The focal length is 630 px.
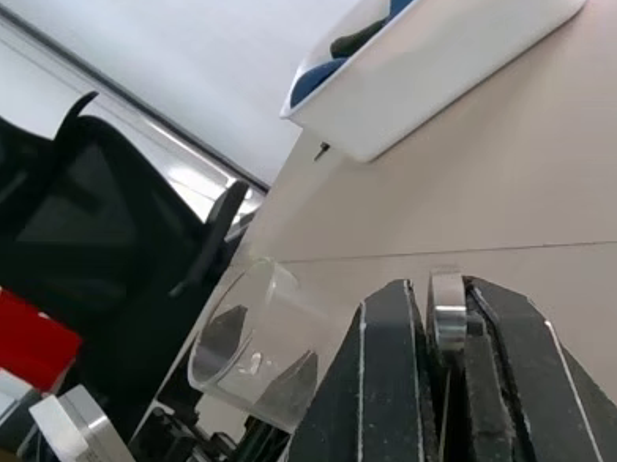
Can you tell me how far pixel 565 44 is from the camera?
1.227 ft

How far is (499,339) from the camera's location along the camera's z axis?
2.82 inches

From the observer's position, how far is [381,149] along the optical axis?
0.512 meters

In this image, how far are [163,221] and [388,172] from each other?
77.2cm

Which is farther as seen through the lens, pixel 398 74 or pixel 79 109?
pixel 79 109

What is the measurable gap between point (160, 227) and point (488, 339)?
1.169 metres

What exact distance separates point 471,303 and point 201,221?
1115 millimetres

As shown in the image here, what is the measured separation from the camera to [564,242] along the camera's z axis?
0.271 meters

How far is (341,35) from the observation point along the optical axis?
22.18 inches

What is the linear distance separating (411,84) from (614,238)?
238 mm

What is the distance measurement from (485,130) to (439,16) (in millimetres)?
79

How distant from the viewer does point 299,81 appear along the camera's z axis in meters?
0.536

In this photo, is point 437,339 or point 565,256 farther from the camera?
point 565,256

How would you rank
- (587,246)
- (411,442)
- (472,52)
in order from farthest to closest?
(472,52) > (587,246) > (411,442)

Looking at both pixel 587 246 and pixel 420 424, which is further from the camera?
pixel 587 246

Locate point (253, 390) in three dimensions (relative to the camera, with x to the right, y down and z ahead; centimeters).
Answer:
(-2.3, 6.7, 26.2)

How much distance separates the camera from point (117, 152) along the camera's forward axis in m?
1.140

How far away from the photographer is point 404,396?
0.210 ft

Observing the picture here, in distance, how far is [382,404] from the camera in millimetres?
63

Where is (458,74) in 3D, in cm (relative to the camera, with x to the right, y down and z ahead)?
(10.4, -10.9, 42.9)

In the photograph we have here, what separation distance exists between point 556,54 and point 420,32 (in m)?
0.089

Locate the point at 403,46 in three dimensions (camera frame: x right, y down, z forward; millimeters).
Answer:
(65, -126, 424)

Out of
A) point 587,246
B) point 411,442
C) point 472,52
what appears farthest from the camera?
point 472,52
